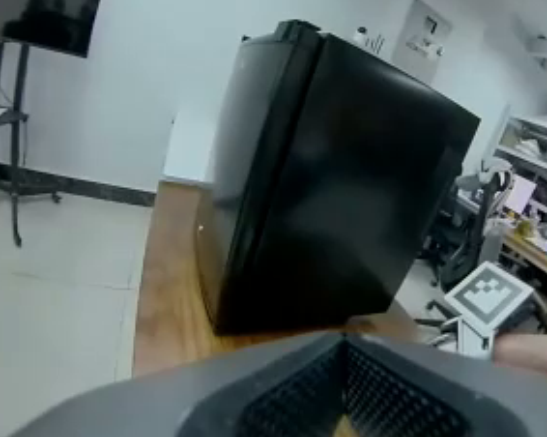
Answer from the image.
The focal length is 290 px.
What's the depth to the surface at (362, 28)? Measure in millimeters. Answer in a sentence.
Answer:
The depth of the surface at (362, 28) is 1530mm.
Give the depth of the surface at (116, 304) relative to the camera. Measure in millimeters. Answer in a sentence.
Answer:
The camera is separated from the surface at (116, 304) by 1345mm.
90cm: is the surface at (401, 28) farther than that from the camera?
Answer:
yes
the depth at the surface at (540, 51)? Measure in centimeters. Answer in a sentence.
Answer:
Measured from the camera, the surface at (540, 51) is 217.3cm away.
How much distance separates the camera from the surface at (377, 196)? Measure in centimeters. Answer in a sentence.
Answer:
The z-distance from the camera to the surface at (377, 196) is 43.2cm.
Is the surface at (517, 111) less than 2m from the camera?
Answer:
no
